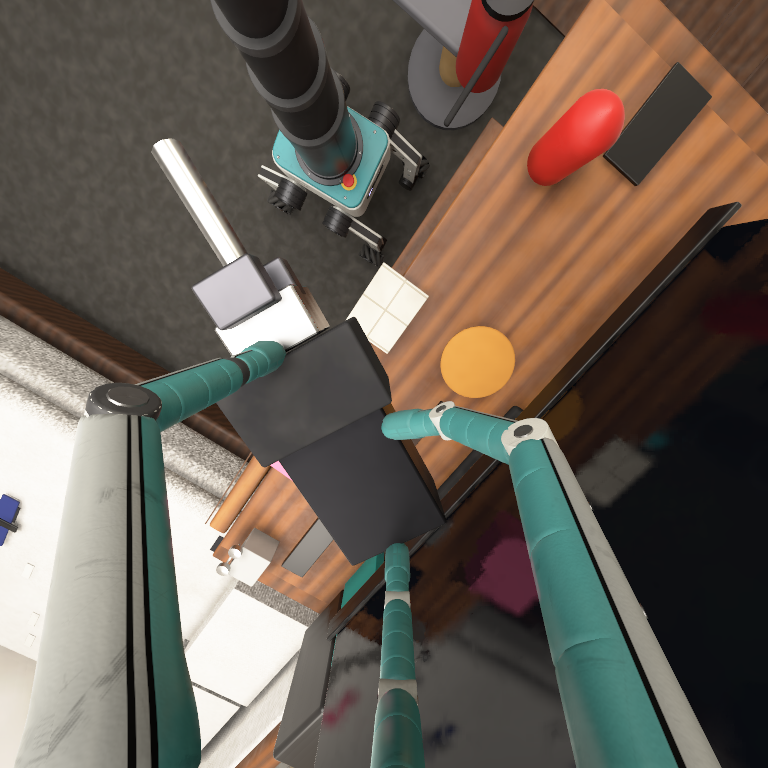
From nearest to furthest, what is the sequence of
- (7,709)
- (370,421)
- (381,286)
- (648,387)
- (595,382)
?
(370,421), (648,387), (595,382), (381,286), (7,709)

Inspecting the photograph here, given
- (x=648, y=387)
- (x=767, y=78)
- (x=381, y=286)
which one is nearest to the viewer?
(x=648, y=387)

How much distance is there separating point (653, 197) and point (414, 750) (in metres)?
0.726

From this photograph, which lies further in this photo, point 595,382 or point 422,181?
point 422,181

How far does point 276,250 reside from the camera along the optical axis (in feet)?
4.466

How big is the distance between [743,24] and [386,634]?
6.736ft

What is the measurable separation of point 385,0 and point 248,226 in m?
0.924

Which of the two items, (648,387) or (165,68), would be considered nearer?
(648,387)

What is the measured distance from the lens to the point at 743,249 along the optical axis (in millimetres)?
349

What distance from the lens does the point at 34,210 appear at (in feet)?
4.430

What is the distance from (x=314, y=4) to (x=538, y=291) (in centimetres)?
140.7

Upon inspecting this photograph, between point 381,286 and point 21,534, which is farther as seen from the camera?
point 21,534

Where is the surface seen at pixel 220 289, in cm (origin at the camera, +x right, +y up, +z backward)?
(-7.9, 4.6, -15.2)

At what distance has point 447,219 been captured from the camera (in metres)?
0.531

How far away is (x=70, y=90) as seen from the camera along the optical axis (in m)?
1.217

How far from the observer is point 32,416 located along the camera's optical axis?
3.351 feet

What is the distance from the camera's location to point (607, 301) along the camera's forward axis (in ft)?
1.836

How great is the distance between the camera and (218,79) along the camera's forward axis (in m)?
1.189

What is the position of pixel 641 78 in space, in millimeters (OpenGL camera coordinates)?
(382, 453, -465)

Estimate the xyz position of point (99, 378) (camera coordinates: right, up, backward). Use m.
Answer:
(-1.137, 0.022, -1.254)

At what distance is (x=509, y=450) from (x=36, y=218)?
2128 millimetres

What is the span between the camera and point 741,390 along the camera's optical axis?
27.0cm

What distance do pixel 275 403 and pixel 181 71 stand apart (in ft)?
5.639
